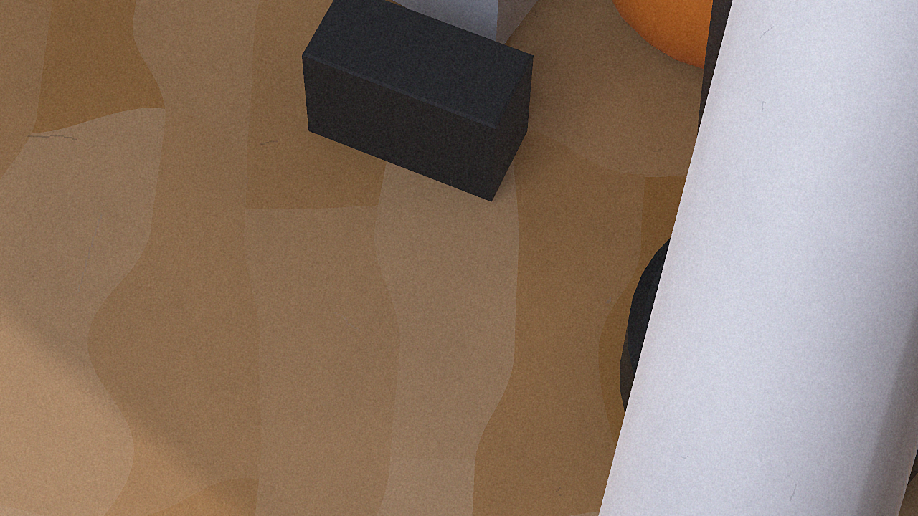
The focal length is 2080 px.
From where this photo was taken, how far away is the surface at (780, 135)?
36 cm.
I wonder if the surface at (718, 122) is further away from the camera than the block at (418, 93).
No.
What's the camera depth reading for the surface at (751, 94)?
36 cm.
